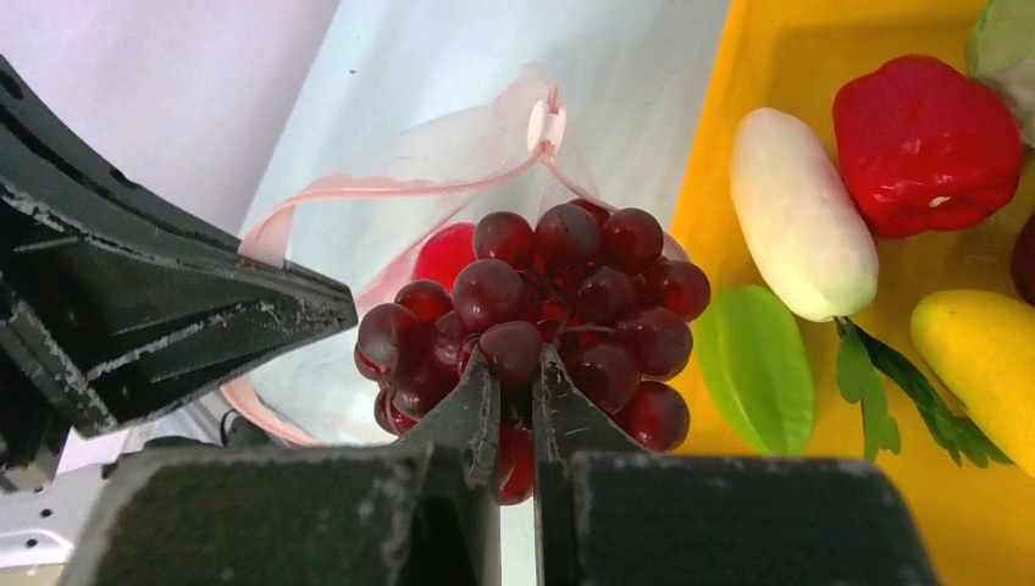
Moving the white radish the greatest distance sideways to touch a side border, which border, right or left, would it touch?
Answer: Left
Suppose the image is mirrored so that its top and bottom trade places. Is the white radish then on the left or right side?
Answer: Right
